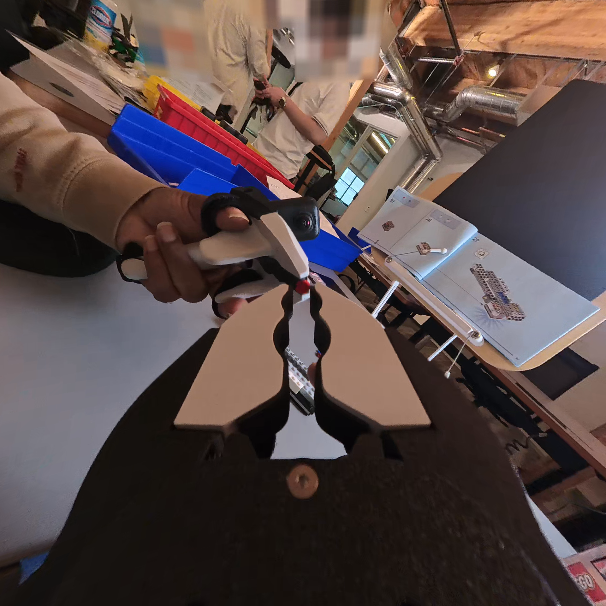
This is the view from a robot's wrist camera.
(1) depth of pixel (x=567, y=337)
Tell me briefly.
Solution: Approximately 34.5 cm.
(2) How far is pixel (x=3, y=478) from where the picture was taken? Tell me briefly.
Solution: Roughly 12.4 cm.
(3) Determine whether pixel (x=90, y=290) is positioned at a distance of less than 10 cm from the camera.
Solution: No
